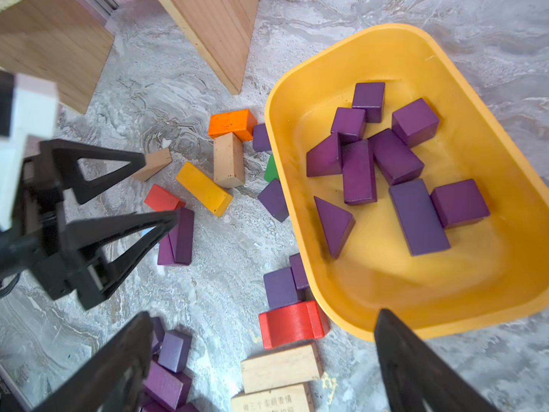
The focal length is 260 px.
<question>Measured directly from the gripper's fingertips, is the purple brick located at [422, 228] more than 0.091 meters away?</question>
<answer>Yes.</answer>
<question>Holding the camera still, in which sideways direction must the purple cube located at [458, 200] be moved to be centred in the image?</question>
<answer>Left.</answer>
<question>To reach the purple brick located at [422, 228], which way would the orange block located at [237, 122] need to slide across the image, right or left?</question>
<answer>Right.</answer>
<question>In image coordinates, must the orange block located at [237, 122] move up or down to reach the purple cube located at [458, 200]?</question>
<answer>Down.</answer>
<question>To reach where the orange block located at [237, 122] sits, must the purple cube located at [458, 200] move closer to the camera or farther from the camera?</question>
<answer>Farther.</answer>
